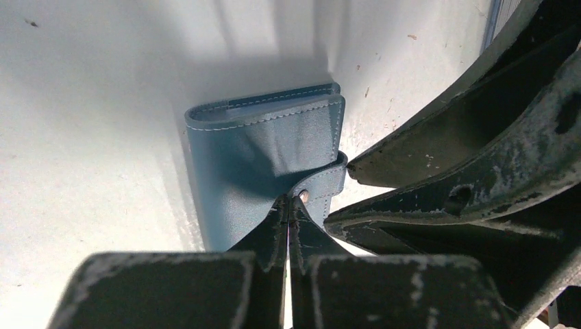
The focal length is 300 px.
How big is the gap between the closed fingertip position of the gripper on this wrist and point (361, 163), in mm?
43

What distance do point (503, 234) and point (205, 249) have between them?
0.14m

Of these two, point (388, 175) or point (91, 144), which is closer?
point (91, 144)

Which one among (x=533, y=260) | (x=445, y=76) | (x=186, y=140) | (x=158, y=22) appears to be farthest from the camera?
(x=445, y=76)

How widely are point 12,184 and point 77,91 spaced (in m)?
0.04

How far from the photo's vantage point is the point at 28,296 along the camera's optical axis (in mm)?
134

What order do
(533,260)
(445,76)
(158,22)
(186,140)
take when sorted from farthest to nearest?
(445,76), (186,140), (158,22), (533,260)

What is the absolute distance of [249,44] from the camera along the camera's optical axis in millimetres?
120

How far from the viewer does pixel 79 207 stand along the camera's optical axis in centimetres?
12.3

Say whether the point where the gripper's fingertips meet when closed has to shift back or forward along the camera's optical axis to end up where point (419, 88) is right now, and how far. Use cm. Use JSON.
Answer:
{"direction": "forward", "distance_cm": 3.4}

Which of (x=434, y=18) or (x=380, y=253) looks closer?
(x=380, y=253)

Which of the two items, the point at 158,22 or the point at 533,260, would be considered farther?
the point at 158,22

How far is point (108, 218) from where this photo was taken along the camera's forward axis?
132 millimetres

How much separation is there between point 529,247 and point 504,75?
0.05m

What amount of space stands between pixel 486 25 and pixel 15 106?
23.6 centimetres

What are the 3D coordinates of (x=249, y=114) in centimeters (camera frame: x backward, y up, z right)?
(-12.3, 2.1, -1.8)

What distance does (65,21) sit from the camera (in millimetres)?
90

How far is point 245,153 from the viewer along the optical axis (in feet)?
0.42

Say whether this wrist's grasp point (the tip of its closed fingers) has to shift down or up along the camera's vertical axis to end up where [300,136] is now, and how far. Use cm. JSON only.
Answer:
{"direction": "up", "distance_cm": 3.2}

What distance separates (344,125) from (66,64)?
12.8 centimetres

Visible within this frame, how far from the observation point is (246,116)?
120mm

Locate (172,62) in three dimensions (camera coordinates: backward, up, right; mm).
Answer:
(-110, 39, -45)

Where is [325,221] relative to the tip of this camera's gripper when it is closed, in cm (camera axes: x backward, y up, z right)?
(0.7, -0.8, 1.7)

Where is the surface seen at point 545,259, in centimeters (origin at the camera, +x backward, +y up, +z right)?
(-7.3, -2.4, 6.3)

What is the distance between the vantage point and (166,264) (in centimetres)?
3.4

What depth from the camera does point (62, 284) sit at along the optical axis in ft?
0.46
